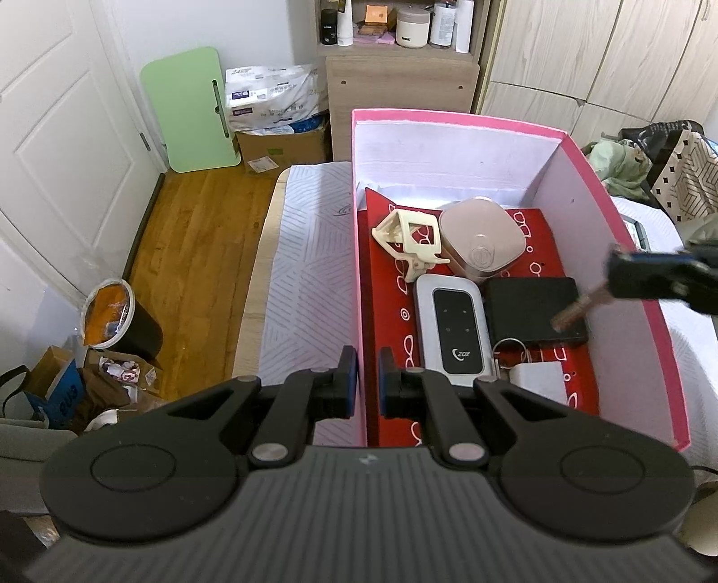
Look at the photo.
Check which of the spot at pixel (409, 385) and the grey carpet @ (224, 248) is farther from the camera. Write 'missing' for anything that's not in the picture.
missing
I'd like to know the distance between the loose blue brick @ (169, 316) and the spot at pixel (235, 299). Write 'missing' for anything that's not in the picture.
missing
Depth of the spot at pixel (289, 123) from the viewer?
42.9 inches.
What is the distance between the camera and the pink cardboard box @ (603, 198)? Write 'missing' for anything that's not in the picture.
The camera is 9.5 inches from the pink cardboard box @ (603, 198).
